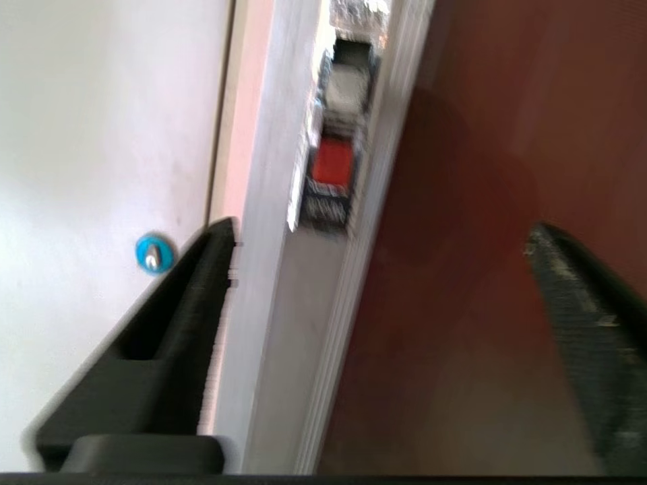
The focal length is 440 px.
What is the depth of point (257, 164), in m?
0.24
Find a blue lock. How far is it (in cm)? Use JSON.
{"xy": [156, 254], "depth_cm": 53.7}
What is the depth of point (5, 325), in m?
0.62
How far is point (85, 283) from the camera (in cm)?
57.6
